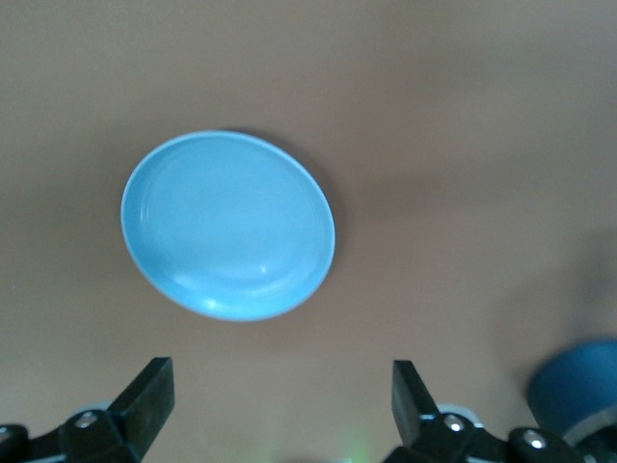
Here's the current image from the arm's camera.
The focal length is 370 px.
[request] how about pixel <398, 307>, is it farther than 0.2 m from the camera
Answer yes or no.
[reply] yes
[request] the depth at pixel <575, 142>? Measure in metres. Round it. Tell me briefly.
[reply] The camera is 0.32 m from pixel <575, 142>.
[request] Estimate how far from the lens pixel <586, 383> is. Measure in metres. Round it. Tell me briefly.
[reply] Looks like 0.40 m.
[request] In this picture, how far from the camera is pixel <217, 56>? Measure in metres. Round it. Tell me briefly.
[reply] Estimated at 0.29 m.
[request] Camera-to-pixel <226, 127> range? Measure in metres. Round it. Tell me briefly.
[reply] About 0.32 m from the camera.
[request] Tell me the distance from the camera to pixel <224, 32>. Measure in metres. Round it. Tell me briefly.
[reply] 0.29 m or so.
